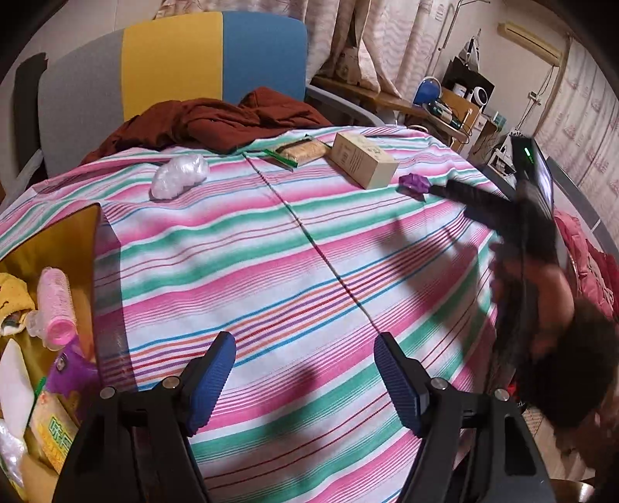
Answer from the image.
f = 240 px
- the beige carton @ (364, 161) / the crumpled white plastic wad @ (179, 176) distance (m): 0.24
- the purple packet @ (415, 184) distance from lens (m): 0.33
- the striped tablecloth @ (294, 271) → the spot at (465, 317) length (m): 0.19
